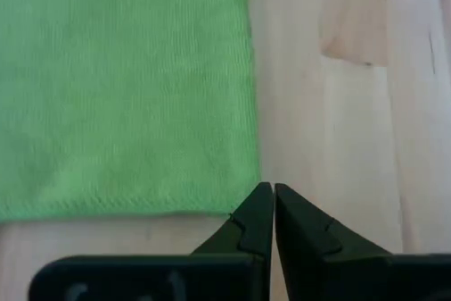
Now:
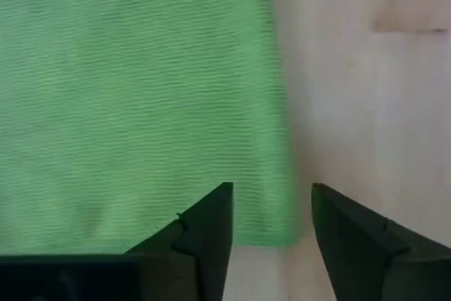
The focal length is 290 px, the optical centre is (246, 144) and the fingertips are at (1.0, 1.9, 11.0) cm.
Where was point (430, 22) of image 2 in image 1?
[363, 57]
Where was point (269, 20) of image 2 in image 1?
[249, 26]
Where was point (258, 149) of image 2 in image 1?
[229, 129]
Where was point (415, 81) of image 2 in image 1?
[352, 97]
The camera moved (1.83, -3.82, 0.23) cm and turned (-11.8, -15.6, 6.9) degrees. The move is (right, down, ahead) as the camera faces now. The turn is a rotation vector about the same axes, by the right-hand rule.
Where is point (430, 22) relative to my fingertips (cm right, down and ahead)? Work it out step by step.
Match in image 1: (363, 57)
Lens distortion: small
Without the rotation = (363, 57) rotated by (11.8, 15.6, -6.9) degrees = (469, -60)
Disparity in y = -60 - 22 = -82 px
Pixels from centre = -60 - 144 = -204 px
Depth = (focal length * move down - pixels from centre * move ahead) / disparity = (290 * (-3.82) - (-204) * 0.23) / (-82) = (-1107.8 - (-46.92)) / (-82) = -1060.88 / (-82) = 12.9 cm
Right of the camera = (x - centre x) * depth / focal length = (430 - 246) * 12.9 / 290 = 8.2 cm
Down from the camera = (y - centre y) * depth / focal length = (22 - 144) * 12.9 / 290 = -5.4 cm
From the fingertips = (right, down, depth) - fingertips = (8.2, -5.4, 12.9) - (1.0, 1.9, 11.0) = (7.2, -7.3, 1.9) cm
Between the fingers? no
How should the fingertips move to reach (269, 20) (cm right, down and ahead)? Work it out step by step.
Match in image 1: (249, 26)
Lens distortion: small
Without the rotation = (249, 26) rotated by (11.8, 15.6, -6.9) degrees = (315, -62)
Disparity in y = -62 - 20 = -82 px
Pixels from centre = -62 - 144 = -206 px
Depth = (focal length * move down - pixels from centre * move ahead) / disparity = (290 * (-3.82) - (-206) * 0.23) / (-82) = (-1107.8 - (-47.38)) / (-82) = -1060.42 / (-82) = 12.9 cm
Right of the camera = (x - centre x) * depth / focal length = (269 - 246) * 12.9 / 290 = 1.0 cm
Down from the camera = (y - centre y) * depth / focal length = (20 - 144) * 12.9 / 290 = -5.5 cm
From the fingertips = (right, down, depth) - fingertips = (1.0, -5.5, 12.9) - (1.0, 1.9, 11.0) = (0.0, -7.4, 1.9) cm
Between the fingers? no
